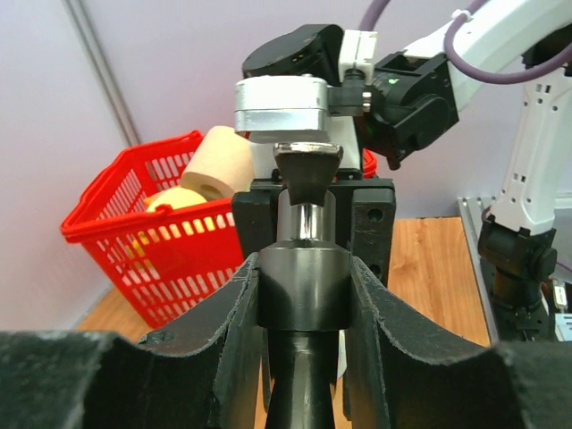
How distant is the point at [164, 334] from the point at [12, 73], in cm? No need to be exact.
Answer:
79 cm or so.
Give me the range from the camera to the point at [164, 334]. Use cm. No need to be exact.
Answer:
The depth is 8 cm.
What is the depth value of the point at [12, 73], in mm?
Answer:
681 mm from the camera.
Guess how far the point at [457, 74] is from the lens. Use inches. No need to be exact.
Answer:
I'd say 12 in.
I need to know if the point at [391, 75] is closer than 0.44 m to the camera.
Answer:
Yes
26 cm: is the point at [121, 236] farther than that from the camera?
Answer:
Yes
